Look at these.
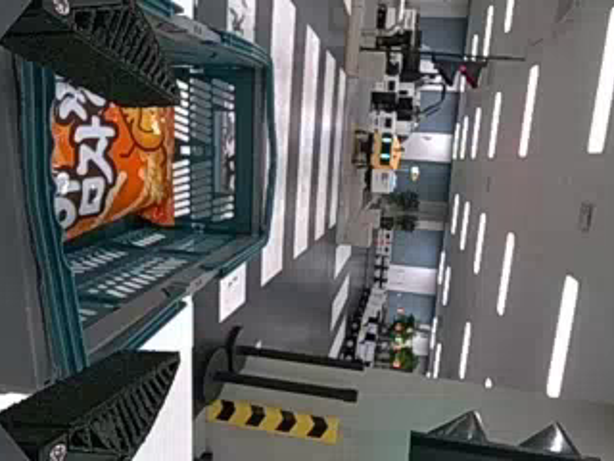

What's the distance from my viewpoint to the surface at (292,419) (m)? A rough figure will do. About 2.4 meters.
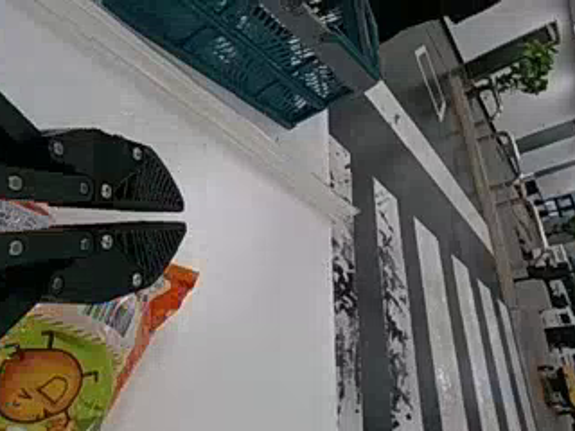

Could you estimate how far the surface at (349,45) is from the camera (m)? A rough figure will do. About 0.4 meters.
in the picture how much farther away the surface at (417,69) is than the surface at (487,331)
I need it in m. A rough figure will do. About 1.1 meters.
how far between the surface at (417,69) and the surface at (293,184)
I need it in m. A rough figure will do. About 5.5 meters.
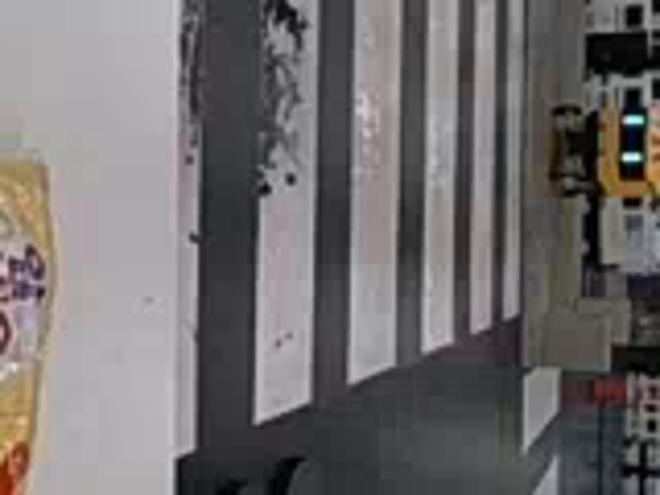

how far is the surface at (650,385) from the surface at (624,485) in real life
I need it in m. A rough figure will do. About 1.4 meters.
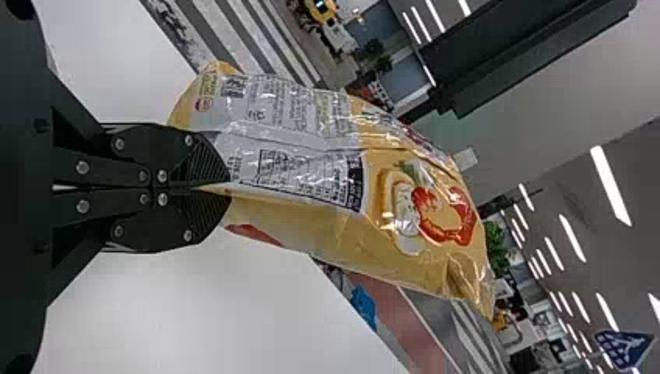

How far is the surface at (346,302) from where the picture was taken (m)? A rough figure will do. About 0.7 meters.
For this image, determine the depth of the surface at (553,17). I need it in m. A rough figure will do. About 1.2 meters.
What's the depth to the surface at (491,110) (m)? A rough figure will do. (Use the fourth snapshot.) About 2.0 meters.
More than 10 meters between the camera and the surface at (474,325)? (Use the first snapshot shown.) No.
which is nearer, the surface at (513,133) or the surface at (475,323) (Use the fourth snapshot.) The surface at (513,133).
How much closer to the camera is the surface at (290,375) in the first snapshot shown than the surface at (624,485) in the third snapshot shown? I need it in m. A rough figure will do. 9.8 meters.
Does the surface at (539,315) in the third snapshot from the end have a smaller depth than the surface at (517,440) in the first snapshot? No.
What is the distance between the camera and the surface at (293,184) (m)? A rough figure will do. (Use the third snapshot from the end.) About 0.5 meters.
